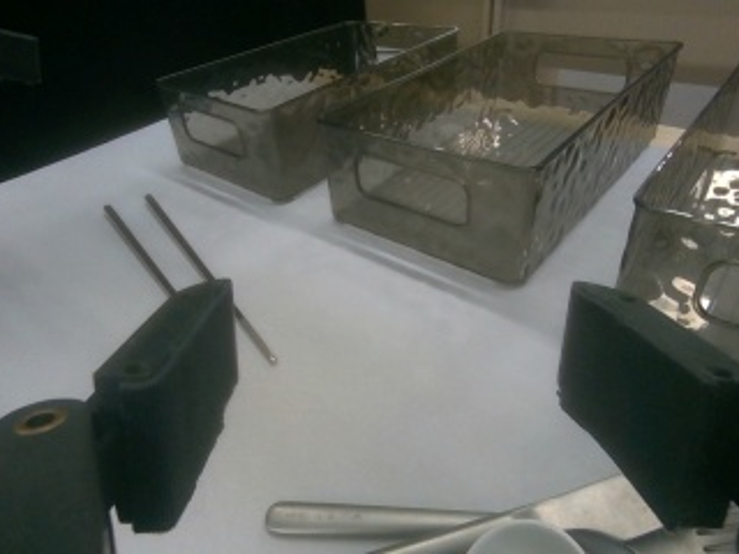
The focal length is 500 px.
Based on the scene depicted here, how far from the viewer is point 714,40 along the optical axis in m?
0.857

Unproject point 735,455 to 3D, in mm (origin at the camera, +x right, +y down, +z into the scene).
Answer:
(48, 23, 67)

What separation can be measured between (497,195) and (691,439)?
211 millimetres

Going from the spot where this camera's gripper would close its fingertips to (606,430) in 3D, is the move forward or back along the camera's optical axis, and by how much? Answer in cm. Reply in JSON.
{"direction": "back", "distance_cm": 2.7}

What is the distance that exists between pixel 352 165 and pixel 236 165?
0.129 meters

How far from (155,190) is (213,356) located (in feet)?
1.297

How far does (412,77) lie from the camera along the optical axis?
39.5cm

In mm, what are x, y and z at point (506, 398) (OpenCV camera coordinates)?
(64, 57, 237)

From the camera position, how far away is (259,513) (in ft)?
0.659

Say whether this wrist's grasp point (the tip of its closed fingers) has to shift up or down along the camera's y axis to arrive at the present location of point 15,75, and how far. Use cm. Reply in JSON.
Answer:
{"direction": "up", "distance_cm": 11.9}

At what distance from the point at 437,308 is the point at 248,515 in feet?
0.486

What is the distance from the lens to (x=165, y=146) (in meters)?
0.510

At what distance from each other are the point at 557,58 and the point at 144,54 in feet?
1.665

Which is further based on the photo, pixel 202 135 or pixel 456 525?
pixel 202 135

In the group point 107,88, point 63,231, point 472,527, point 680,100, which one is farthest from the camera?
point 107,88

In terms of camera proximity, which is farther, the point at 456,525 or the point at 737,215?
the point at 737,215

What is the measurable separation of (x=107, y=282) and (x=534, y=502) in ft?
0.950

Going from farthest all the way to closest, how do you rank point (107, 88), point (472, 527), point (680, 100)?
point (107, 88) → point (680, 100) → point (472, 527)

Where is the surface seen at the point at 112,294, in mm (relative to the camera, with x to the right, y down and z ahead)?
(-169, 11, 324)

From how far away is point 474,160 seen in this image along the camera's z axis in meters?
0.262

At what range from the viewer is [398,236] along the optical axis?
1.103ft

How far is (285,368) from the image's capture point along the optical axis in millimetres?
262

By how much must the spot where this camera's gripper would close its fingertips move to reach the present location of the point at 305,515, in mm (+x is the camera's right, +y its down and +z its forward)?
(-30, 88, 84)

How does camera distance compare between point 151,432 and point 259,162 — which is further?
point 259,162

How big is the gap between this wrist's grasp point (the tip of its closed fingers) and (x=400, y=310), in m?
0.180

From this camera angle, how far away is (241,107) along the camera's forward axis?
36.4cm

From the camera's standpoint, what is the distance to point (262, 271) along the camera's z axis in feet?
1.087
